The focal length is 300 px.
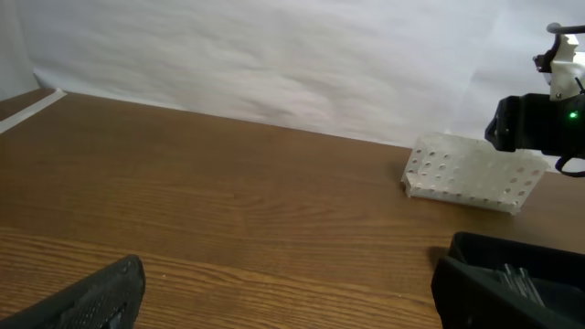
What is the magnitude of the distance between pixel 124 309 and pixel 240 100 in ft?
1.786

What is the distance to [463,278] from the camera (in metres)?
0.078

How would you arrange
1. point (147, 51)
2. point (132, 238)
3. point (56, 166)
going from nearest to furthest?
point (132, 238) → point (56, 166) → point (147, 51)

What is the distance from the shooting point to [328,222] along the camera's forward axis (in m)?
0.390

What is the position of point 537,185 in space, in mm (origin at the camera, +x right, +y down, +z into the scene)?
(486, 40, 566)

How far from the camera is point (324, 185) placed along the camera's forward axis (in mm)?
466

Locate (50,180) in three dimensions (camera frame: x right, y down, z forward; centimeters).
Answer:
(-30.7, 2.0, 38.3)

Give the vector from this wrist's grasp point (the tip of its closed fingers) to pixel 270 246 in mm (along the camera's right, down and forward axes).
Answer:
(-18, 57, 244)

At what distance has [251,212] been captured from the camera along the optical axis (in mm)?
387

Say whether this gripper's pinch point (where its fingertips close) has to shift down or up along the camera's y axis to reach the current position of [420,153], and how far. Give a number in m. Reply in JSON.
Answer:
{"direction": "up", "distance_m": 0.054}

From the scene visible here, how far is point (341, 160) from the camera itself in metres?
0.545

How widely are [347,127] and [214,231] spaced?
0.381 m

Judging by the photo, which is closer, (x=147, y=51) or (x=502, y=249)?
(x=502, y=249)

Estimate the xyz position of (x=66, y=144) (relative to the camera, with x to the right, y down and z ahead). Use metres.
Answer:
(-0.344, -0.032, 0.460)

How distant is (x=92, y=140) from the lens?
482mm

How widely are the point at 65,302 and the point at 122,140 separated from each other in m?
0.489

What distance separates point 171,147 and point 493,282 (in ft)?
1.617

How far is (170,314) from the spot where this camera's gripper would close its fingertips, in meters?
0.210

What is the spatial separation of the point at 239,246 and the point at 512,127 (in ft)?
1.156

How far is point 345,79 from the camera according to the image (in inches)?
22.55

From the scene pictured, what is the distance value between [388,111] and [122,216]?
501 mm

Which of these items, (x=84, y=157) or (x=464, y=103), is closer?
(x=84, y=157)

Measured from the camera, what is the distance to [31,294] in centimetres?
25.3

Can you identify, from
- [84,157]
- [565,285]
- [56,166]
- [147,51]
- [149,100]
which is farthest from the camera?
[149,100]

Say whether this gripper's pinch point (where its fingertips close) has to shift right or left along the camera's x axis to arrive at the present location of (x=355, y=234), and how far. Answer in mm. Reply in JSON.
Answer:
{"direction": "right", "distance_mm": 88}

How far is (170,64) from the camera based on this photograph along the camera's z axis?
570mm
